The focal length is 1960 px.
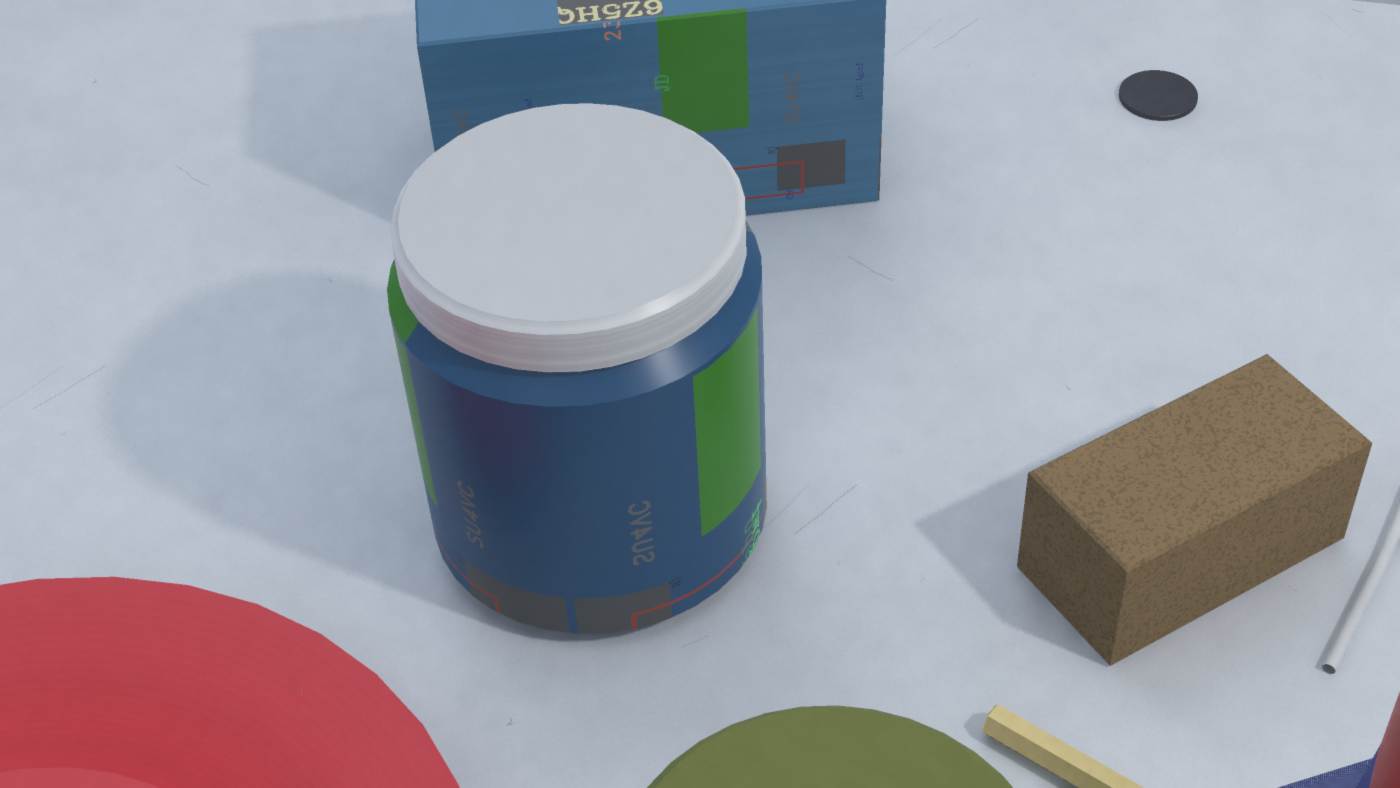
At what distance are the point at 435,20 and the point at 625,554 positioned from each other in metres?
0.175

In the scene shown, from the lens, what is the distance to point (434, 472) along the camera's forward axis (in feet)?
1.522

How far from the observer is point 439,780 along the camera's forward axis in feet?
1.433

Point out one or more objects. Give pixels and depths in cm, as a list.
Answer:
- coin [1158,95]: 62.7 cm
- box [1189,506]: 45.9 cm

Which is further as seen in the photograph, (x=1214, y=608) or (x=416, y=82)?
(x=416, y=82)

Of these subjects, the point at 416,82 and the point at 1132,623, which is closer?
the point at 1132,623

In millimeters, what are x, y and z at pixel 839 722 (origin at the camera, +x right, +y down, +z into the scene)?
(23, 55, 327)

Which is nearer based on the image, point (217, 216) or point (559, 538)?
point (559, 538)

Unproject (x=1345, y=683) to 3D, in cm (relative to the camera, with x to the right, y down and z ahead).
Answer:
(15.3, 6.9, 46.7)

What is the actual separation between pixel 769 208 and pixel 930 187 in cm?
5.1

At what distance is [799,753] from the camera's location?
0.323 metres

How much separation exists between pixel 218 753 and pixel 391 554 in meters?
0.074

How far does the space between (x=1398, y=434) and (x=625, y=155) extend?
225 millimetres

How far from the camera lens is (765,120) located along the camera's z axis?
0.571m

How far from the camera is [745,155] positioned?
1.899 feet

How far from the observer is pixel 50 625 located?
18.72 inches

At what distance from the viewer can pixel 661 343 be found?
422 mm

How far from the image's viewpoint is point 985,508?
510 mm
